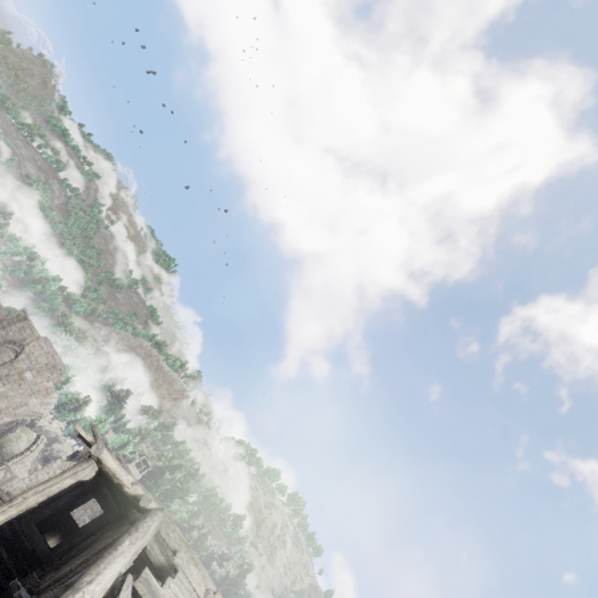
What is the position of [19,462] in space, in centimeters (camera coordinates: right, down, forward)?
(-2289, 1371, 3489)

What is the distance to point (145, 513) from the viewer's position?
1074 centimetres

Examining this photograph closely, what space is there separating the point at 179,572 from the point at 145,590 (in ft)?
5.52

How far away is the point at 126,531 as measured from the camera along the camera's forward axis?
10.5 metres

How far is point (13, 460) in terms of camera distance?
114 ft

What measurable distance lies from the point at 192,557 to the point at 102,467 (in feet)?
11.1

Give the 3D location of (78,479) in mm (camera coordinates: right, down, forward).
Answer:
(-5647, 4731, 10788)

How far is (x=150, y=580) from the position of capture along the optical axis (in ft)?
29.2

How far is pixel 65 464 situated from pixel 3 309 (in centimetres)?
5023

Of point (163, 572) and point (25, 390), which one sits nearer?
point (163, 572)

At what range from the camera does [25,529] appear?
13.3 meters

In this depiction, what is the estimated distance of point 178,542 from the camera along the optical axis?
1079cm

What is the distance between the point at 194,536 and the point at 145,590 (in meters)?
79.8

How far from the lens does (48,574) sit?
36.3 ft

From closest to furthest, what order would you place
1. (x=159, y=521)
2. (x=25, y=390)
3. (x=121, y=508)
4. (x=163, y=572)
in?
(x=159, y=521), (x=121, y=508), (x=163, y=572), (x=25, y=390)

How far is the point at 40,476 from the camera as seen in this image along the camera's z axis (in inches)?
1387

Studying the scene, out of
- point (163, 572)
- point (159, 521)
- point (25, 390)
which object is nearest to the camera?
point (159, 521)

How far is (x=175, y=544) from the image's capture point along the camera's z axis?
10756 mm

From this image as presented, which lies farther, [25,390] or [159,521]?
[25,390]

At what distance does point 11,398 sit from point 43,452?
4979 centimetres

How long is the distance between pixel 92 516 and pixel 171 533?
3114 centimetres

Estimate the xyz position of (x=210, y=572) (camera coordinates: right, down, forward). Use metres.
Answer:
(-13.76, 42.66, 61.90)

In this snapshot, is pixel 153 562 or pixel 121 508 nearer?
pixel 121 508
